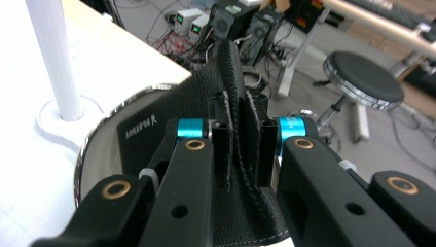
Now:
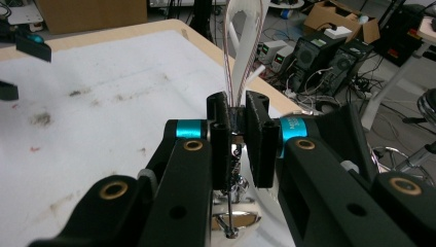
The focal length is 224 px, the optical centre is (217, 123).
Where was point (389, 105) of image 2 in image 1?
[301, 70]
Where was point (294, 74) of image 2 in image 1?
[213, 45]
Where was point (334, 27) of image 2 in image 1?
out of view
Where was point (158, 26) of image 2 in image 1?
out of view
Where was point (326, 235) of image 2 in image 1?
on the gripper
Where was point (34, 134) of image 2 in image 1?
out of view
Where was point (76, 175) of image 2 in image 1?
out of view
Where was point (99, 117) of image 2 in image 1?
out of view
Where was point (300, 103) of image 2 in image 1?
hidden
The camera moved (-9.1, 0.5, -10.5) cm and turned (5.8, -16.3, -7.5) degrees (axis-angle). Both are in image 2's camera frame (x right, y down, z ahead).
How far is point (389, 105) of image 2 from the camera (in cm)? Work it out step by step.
Match in image 1: (301, 70)
Lens distortion: small
Without the rotation = (301, 70) rotated by (-5.8, 16.3, 7.5) degrees = (388, 104)
Parallax in x = 388 - 389 = -1 px, too small to triangulate
Depth by eye: about 167.4 cm
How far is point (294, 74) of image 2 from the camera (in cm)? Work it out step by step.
Match in image 1: (213, 45)
Lens distortion: small
Without the rotation = (213, 45) rotated by (-5.8, 16.3, 7.5) degrees = (286, 71)
Parallax in x = 286 - 294 = -8 px, too small to triangulate
Depth by eye: about 154.1 cm
